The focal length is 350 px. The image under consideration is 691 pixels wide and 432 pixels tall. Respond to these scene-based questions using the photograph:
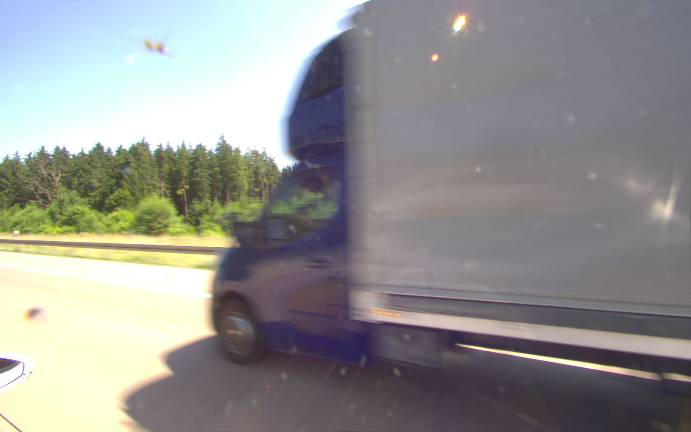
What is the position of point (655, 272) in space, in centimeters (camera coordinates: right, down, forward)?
(163, 25, 186)

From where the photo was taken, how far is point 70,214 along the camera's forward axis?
6519 centimetres

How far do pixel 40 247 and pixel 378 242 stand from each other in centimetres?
2820

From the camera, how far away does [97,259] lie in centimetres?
1626

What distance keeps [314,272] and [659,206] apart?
2.43m

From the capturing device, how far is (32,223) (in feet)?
217

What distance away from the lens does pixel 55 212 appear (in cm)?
7277

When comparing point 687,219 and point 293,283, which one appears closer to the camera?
point 687,219

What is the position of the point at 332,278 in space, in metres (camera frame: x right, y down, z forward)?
(-0.12, 0.47, 3.15)

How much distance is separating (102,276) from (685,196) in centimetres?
1275

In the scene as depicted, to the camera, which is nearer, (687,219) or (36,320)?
(687,219)

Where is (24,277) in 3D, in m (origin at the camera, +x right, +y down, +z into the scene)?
(-9.53, 1.57, 10.46)

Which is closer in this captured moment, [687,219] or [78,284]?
[687,219]

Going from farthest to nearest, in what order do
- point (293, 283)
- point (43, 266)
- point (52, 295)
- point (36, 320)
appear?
point (43, 266), point (52, 295), point (36, 320), point (293, 283)

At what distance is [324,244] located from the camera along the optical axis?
3019 millimetres

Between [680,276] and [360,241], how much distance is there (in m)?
2.05

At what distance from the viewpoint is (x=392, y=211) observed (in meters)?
4.47

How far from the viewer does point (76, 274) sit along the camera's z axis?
11.1m

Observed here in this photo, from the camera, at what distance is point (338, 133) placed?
125 inches

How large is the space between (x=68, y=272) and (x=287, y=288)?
12.0 m

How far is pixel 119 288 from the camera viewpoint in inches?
341

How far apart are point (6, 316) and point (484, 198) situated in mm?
7789

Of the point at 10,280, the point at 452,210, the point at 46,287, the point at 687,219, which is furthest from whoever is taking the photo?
the point at 10,280
